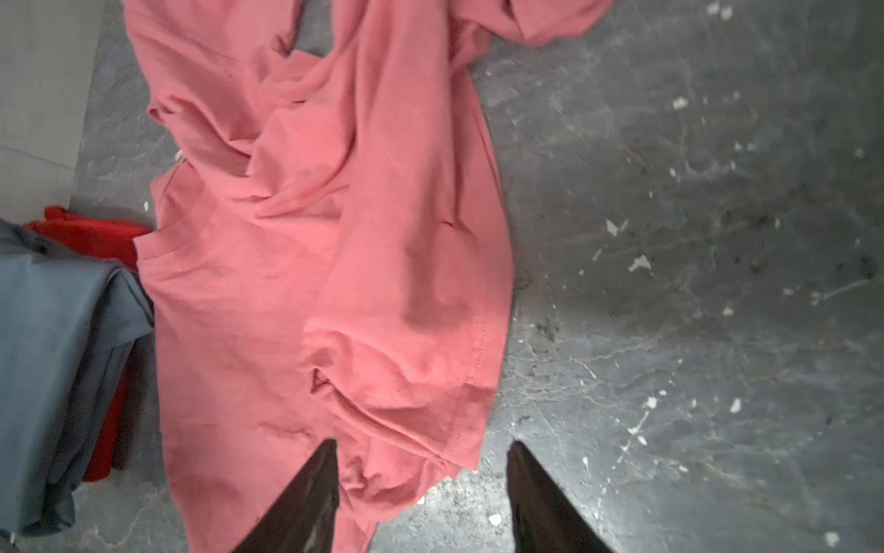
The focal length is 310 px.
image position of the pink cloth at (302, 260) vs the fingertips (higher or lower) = higher
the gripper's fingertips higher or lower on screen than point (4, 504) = higher
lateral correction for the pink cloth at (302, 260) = left
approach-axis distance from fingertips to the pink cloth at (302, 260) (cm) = 17.8
